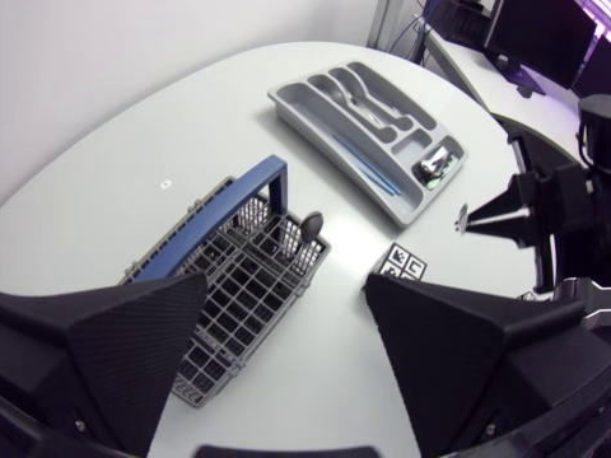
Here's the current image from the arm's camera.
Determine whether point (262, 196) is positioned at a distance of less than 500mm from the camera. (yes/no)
yes

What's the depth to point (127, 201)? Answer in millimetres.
424

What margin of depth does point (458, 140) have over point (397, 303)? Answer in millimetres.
468

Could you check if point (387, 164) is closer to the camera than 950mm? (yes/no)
yes

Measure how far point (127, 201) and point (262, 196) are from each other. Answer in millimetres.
275

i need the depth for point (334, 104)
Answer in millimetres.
515

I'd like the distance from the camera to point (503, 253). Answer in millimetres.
479

